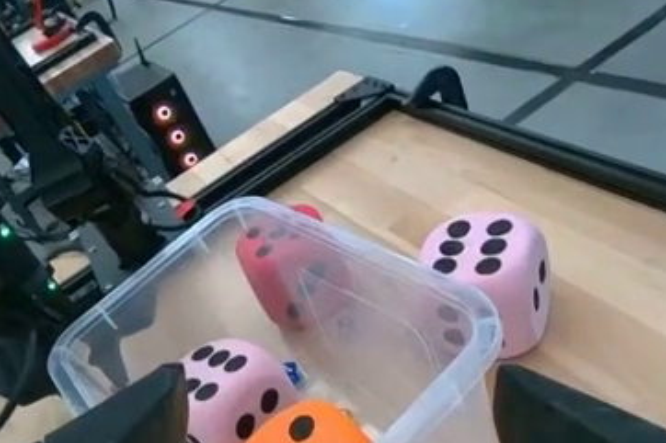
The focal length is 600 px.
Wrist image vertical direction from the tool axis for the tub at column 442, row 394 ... Down.
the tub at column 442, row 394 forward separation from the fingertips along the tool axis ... 0.133 m.
